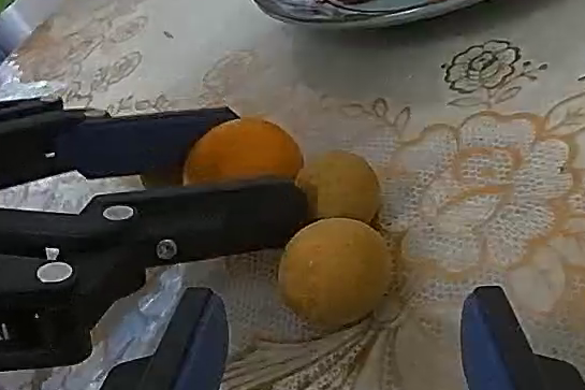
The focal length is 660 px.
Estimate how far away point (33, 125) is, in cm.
18.7
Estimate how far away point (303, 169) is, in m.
0.18
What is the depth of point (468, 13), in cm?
23.5
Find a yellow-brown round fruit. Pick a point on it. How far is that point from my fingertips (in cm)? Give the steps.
Where the fingertips would meet: at (350, 316), depth ≈ 12.9 cm
Yellow-brown round fruit: at (334, 273), depth ≈ 14.8 cm
Forward = object depth - fingertip depth = 14.8 - 12.9 = 1.9 cm
Right of the fingertips ≈ -0.4 cm
Down from the fingertips ≈ -0.5 cm
Total distance = √(forward² + right² + down²) = √(1.9² + (-0.4)² + (-0.5)²) = 2.0 cm
